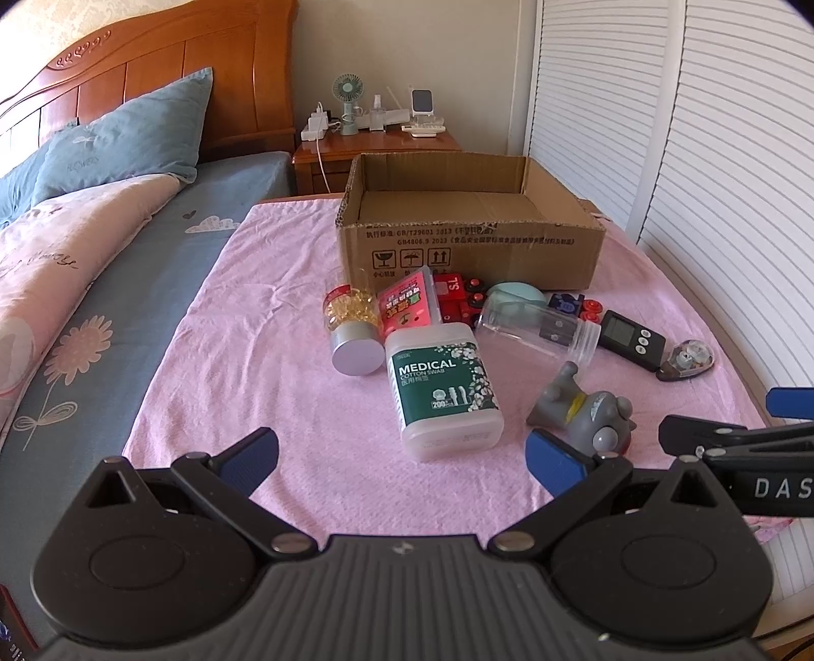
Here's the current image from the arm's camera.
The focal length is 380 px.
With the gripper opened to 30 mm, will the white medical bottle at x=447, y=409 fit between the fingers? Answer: Nope
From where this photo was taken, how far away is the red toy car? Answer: 318 mm
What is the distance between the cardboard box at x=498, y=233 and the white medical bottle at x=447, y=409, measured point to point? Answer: 176 mm
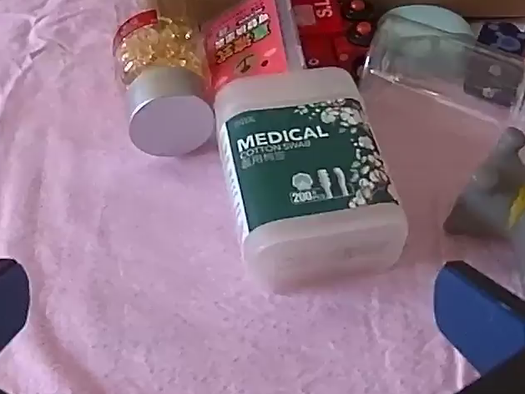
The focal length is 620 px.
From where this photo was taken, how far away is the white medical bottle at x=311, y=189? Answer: 228 mm
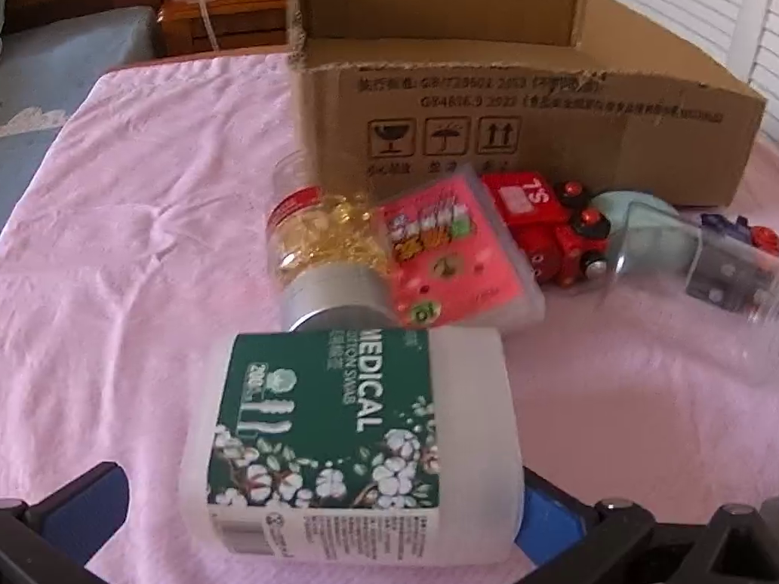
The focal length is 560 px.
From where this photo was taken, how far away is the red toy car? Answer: 215 mm
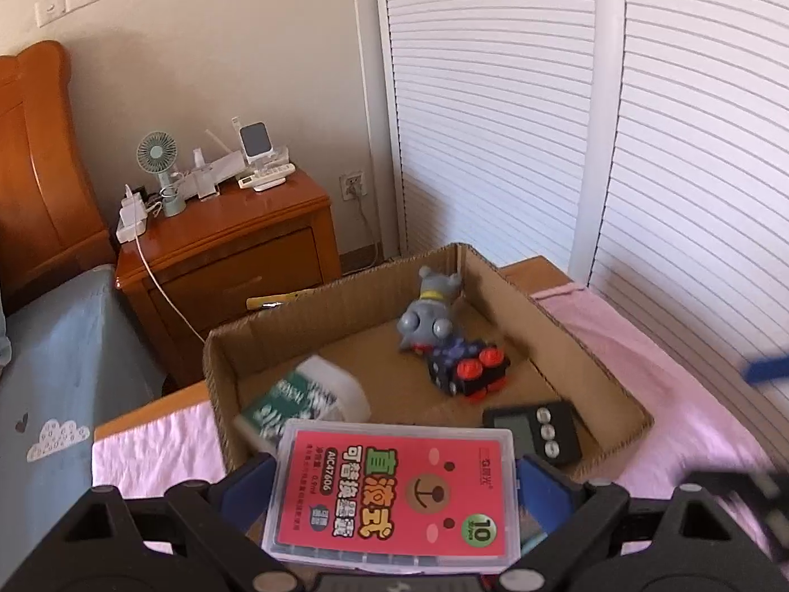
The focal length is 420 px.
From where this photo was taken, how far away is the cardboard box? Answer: 388 mm
